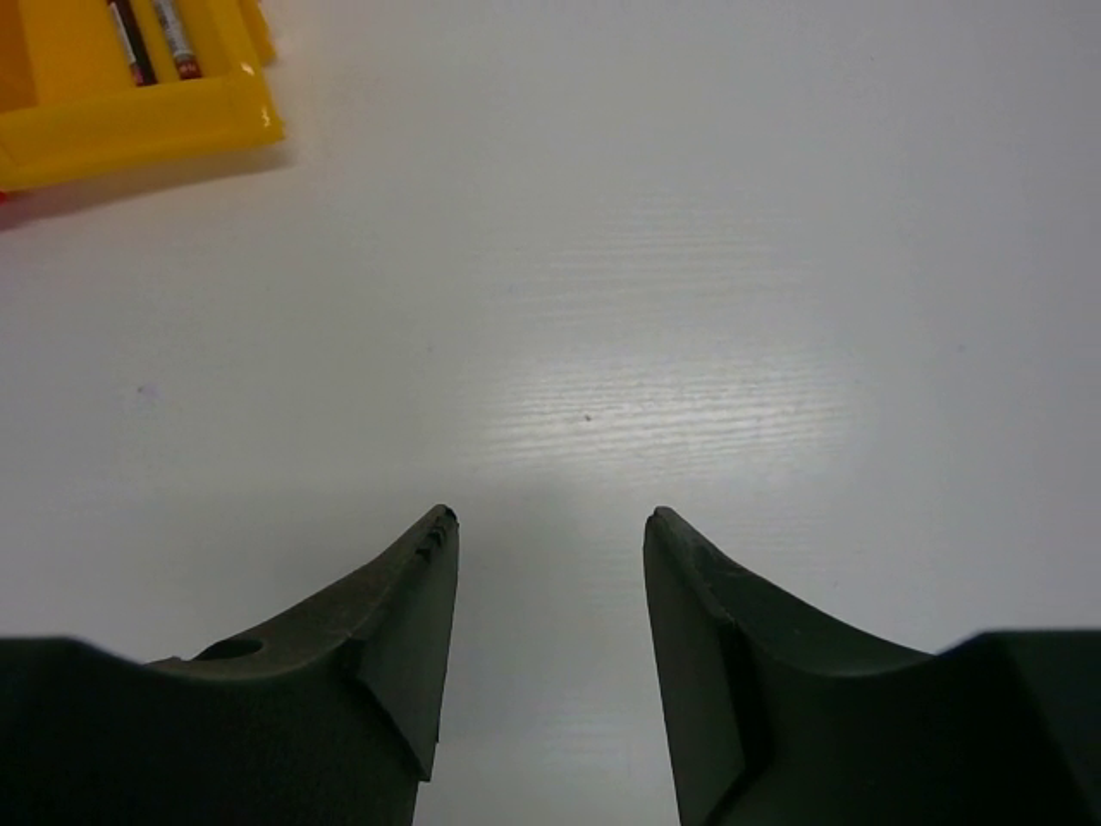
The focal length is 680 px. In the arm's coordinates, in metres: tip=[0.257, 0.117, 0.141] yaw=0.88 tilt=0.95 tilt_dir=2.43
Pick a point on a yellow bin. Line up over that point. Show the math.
Yellow bin: at (78, 119)
Spot straight below the gripper: (548, 508)
Offset right in the picture ≈ -0.184 m
Offset up in the picture ≈ 0.154 m
Picture right, in the arm's axes = (cos(yaw), sin(yaw)) = (cos(0.88), sin(0.88)) = (0.637, 0.771)
Picture up, in the arm's axes = (-sin(yaw), cos(yaw)) = (-0.771, 0.637)
Move = offset right · picture right + offset up · picture up = -0.184 · (0.637, 0.771) + 0.154 · (-0.771, 0.637) = (-0.236, -0.044) m
Goal = tip + move = (0.257, 0.117) + (-0.236, -0.044) = (0.021, 0.073) m
Distance to move = √((-0.236)² + (-0.044)²) = 0.240 m
Lined up to begin with (within 0.02 m)? 0.240 ≥ 0.02, so no
